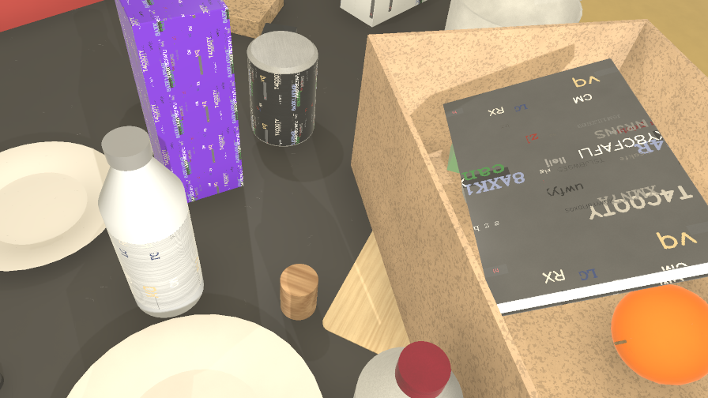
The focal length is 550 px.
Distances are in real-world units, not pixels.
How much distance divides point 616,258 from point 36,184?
53.9cm

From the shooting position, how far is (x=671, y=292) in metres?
0.453

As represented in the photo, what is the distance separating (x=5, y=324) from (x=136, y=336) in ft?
0.385

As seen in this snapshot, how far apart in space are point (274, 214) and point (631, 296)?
13.46 inches

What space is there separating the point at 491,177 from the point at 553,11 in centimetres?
44.3

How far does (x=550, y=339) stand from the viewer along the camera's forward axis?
0.503 m

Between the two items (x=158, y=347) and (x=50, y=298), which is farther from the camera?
(x=50, y=298)

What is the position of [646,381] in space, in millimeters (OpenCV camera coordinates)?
(258, 161, 486)

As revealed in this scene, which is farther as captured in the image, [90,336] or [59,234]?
[59,234]

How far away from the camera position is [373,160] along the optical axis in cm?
53.4

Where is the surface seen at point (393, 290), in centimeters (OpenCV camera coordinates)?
(3.8, 8.7, 52.0)

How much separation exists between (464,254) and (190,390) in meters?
0.250

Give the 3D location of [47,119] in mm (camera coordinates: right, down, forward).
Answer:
(-350, -91, 630)

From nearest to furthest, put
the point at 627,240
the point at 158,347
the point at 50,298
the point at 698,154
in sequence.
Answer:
the point at 627,240, the point at 158,347, the point at 50,298, the point at 698,154

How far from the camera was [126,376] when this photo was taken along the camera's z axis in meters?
0.437

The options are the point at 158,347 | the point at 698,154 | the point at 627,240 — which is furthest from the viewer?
the point at 698,154

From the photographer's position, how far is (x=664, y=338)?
43.5cm

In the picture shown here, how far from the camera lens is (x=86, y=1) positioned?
0.782 meters

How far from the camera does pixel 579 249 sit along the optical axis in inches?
15.32

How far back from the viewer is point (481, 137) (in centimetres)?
49.6

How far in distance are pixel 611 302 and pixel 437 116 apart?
256mm

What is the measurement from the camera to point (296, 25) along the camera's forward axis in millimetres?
803
